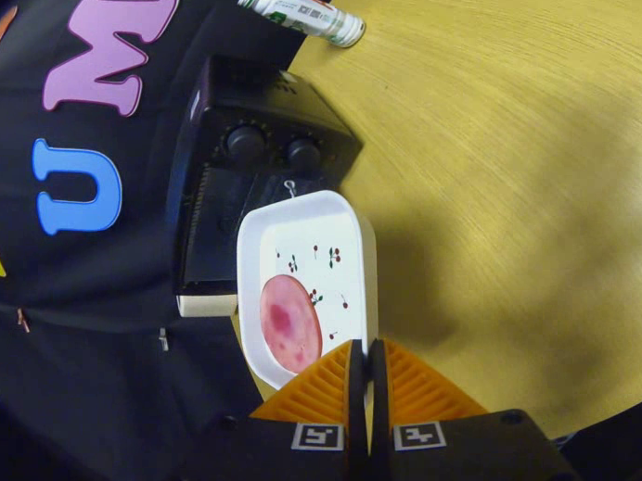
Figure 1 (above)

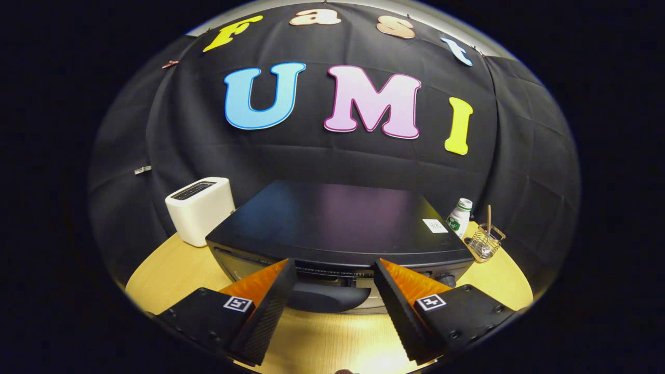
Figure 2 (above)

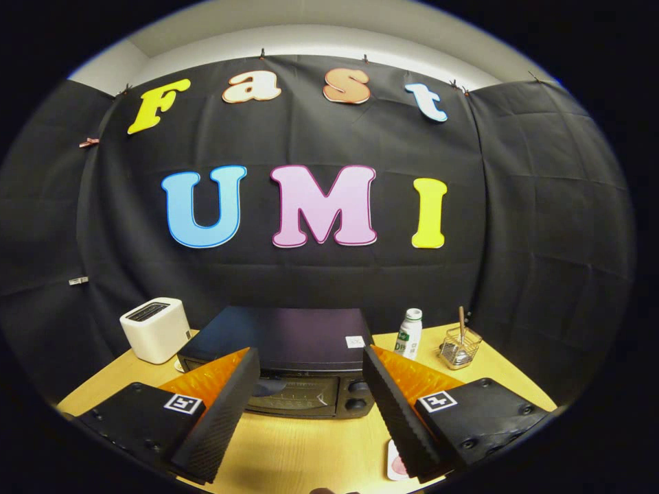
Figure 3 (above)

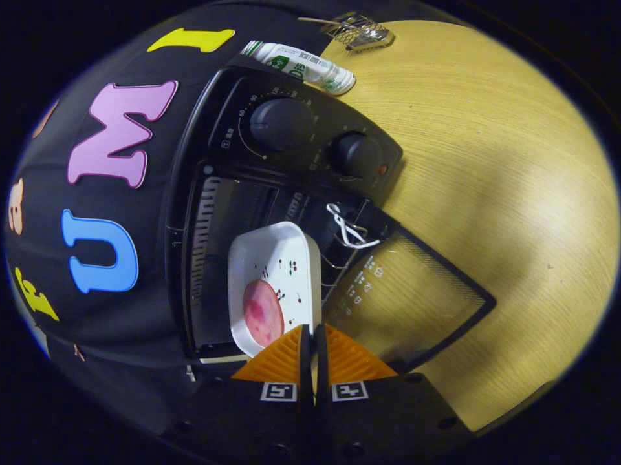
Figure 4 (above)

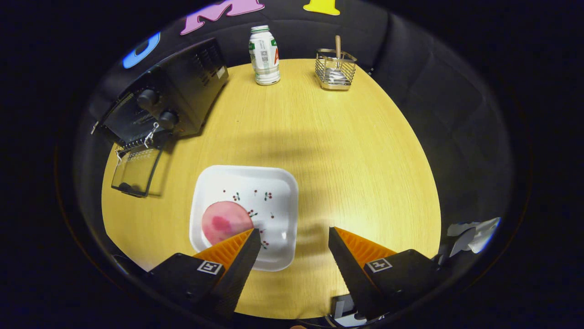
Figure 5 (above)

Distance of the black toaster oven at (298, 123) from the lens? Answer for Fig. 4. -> Approximately 4.0 inches.
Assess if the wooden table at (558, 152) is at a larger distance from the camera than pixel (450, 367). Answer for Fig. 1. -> No.
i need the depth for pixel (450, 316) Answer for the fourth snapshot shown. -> Somewhere near 5.8 inches.
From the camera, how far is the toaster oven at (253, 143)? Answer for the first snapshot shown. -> The depth is 10.4 inches.
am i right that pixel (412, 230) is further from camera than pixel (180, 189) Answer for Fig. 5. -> No.
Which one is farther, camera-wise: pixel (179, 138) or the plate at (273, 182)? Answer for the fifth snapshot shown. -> Pixel (179, 138) lies farther out.
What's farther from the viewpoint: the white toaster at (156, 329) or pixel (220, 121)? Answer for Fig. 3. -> The farther one is pixel (220, 121).
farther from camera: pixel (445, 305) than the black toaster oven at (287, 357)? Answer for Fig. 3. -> Yes.
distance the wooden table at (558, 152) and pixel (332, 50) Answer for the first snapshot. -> Close to 16.4 inches.
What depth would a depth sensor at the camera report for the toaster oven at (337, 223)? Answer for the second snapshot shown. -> Its depth is about 7.9 inches.
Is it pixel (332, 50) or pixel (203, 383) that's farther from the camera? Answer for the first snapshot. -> Pixel (203, 383), it's more distant.
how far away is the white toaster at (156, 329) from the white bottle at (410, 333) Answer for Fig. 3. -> Estimated: 24.7 inches.
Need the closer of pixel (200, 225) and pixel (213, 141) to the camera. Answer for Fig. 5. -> Pixel (200, 225), it seems.
